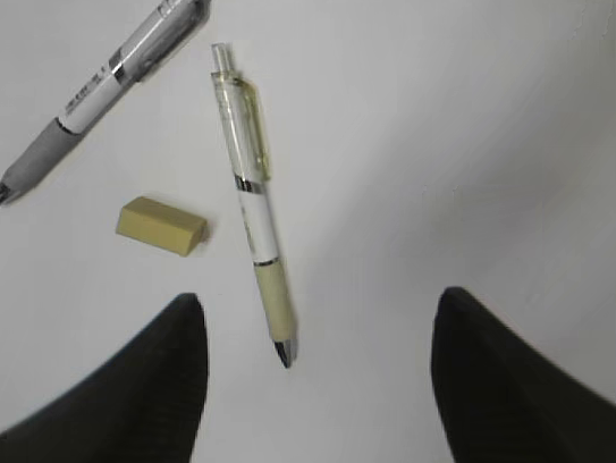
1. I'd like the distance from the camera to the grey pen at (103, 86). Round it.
about 9 inches
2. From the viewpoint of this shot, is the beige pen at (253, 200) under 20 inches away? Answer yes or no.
yes
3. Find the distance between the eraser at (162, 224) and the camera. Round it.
about 9 inches
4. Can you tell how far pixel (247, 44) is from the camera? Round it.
about 9 inches
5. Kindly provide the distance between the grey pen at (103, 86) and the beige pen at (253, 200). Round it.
about 3 inches
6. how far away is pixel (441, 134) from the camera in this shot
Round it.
about 9 inches
